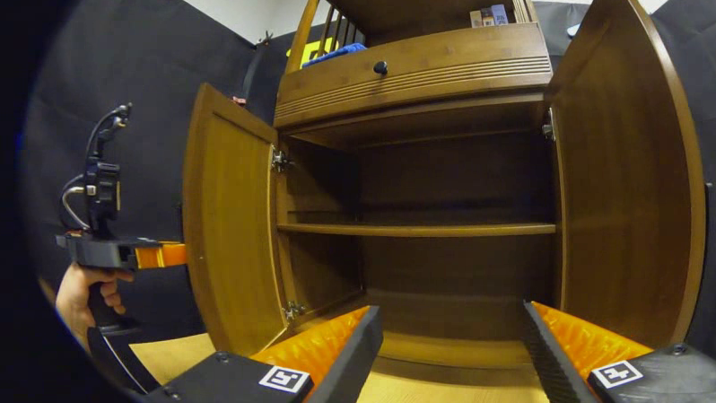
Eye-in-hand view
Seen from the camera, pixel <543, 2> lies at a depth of 75.1 cm.
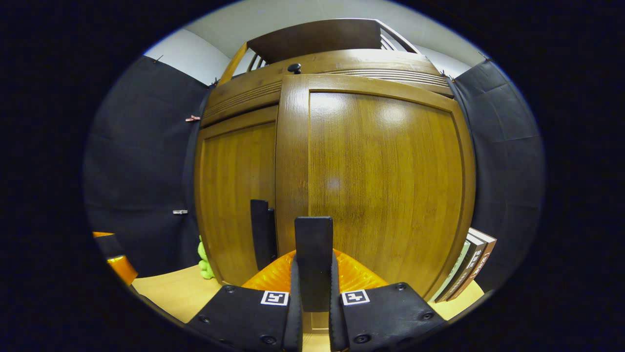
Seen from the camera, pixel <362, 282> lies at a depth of 7.1 cm.
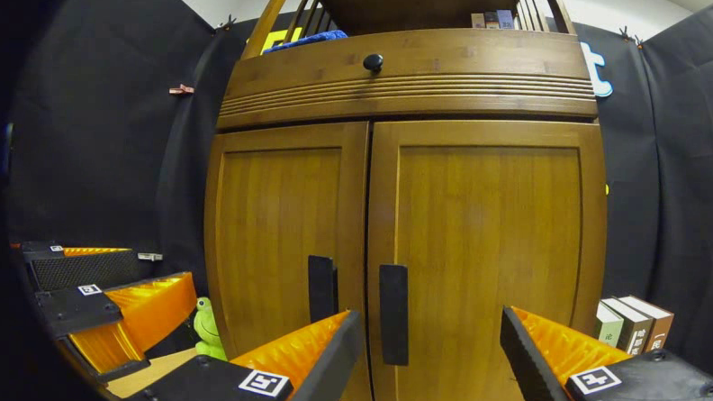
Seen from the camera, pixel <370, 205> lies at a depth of 34.7 cm.
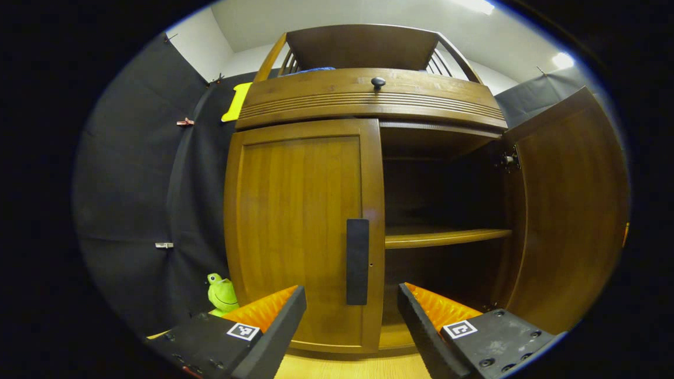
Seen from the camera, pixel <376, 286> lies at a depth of 26.3 cm.
